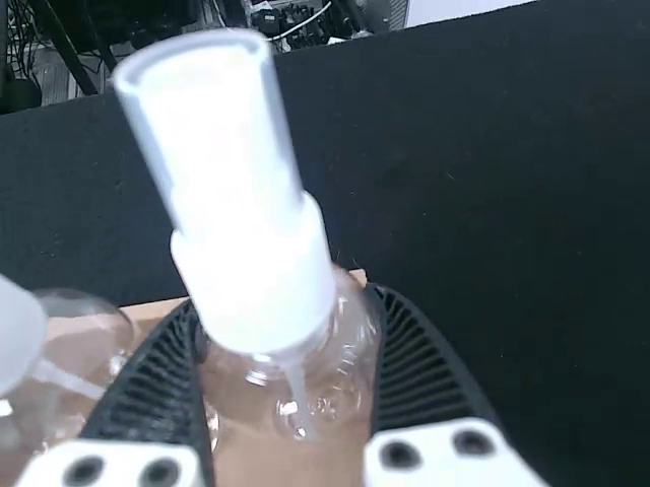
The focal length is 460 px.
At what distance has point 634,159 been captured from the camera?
254 millimetres

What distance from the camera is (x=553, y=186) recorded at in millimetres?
248

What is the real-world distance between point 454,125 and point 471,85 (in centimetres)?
3.5

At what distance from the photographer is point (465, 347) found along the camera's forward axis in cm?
20.6

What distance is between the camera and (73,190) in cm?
25.3

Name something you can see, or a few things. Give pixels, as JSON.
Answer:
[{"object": "clear bottle", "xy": [305, 375]}]

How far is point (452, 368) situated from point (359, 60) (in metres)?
0.250

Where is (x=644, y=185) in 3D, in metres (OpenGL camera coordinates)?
(0.172, 0.028, -0.245)

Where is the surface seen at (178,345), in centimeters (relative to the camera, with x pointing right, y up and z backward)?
(-3.2, -2.4, -10.5)

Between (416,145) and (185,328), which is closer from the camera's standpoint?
(185,328)

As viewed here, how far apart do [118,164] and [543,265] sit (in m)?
0.233

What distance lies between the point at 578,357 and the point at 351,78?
7.94 inches

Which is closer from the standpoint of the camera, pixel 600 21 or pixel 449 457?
pixel 449 457

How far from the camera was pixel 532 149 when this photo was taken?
0.261 meters

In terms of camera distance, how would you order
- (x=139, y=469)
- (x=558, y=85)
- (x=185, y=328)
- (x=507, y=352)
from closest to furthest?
(x=139, y=469), (x=185, y=328), (x=507, y=352), (x=558, y=85)

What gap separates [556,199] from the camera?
0.244 metres

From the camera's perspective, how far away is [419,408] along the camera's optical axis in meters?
0.089

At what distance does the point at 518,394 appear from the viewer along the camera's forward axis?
0.641 ft
